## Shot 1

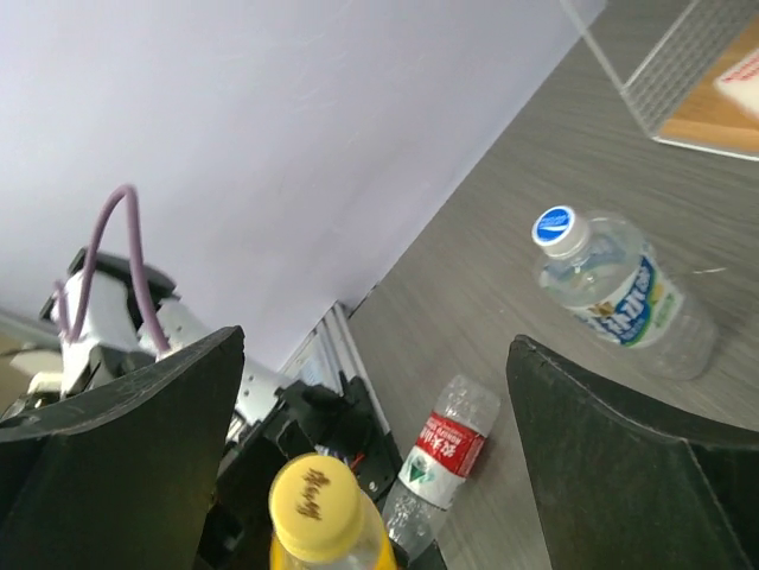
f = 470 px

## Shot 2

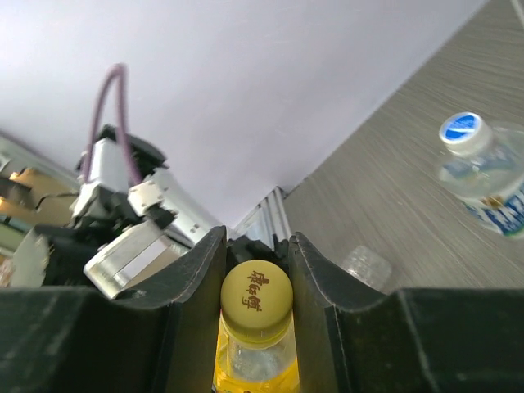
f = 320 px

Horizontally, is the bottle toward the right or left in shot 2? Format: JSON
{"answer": "right"}
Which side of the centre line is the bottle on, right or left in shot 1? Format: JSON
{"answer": "right"}
